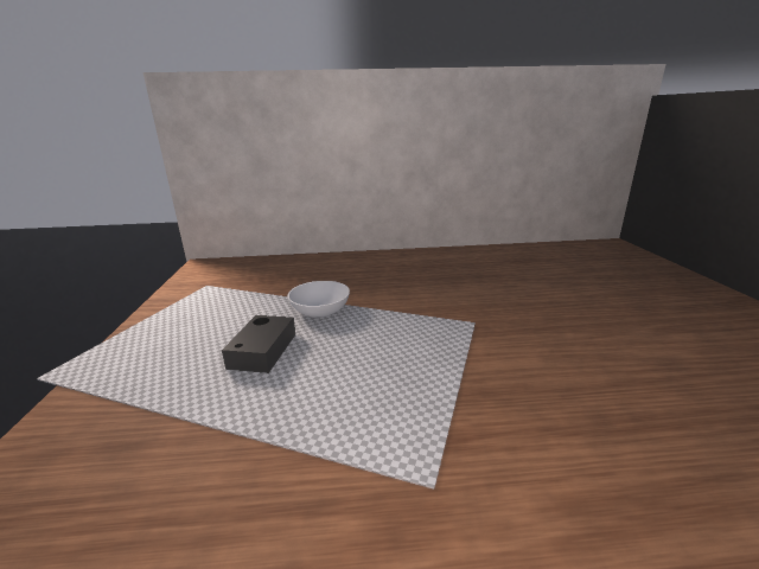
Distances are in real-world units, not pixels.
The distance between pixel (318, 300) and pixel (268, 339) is 22.9 centimetres.
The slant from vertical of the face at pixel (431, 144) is 0°.
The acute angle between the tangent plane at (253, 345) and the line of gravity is 90°.
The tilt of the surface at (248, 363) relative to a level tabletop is 90°.
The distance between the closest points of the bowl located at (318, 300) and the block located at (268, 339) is 4.1 centimetres.
